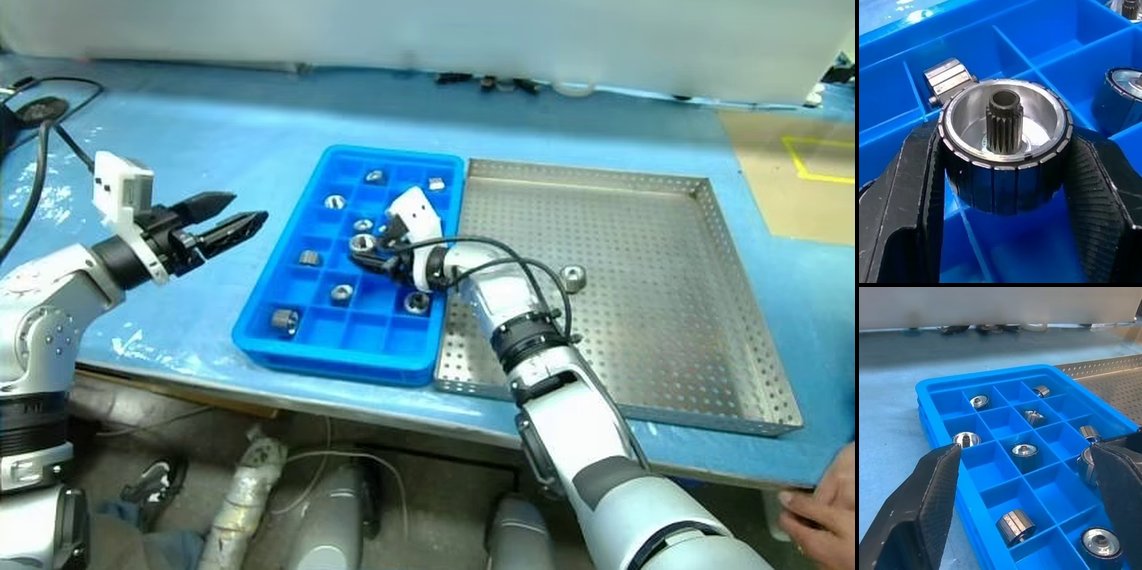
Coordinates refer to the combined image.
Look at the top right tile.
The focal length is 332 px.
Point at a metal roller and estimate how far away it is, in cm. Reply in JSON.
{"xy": [1003, 136], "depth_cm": 8.1}
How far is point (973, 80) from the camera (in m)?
0.160
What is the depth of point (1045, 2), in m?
0.177
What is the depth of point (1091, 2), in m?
0.176
